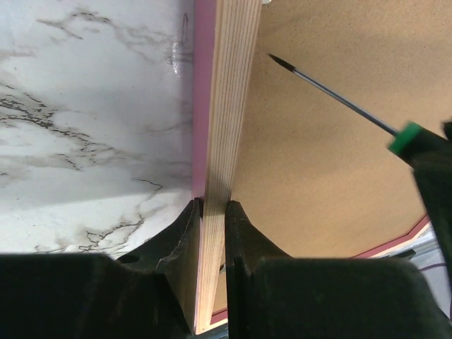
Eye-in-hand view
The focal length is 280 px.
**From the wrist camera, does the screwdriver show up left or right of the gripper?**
right

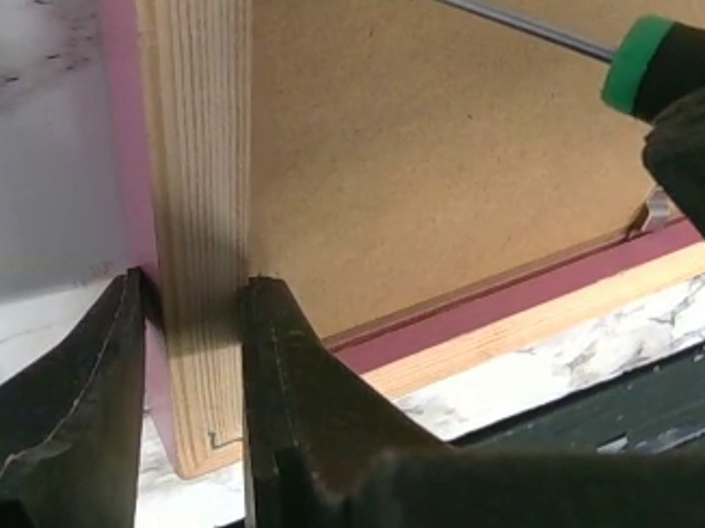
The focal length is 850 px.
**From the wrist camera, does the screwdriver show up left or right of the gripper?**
right

